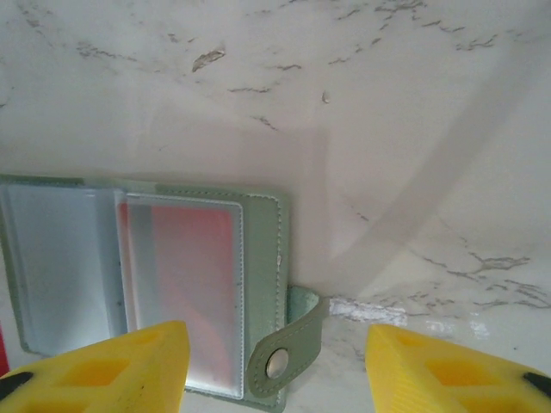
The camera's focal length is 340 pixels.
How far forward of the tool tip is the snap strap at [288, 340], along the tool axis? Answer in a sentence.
Looking down the gripper's axis, the fingertips are behind the snap strap at [288, 340] by 0.015 metres.
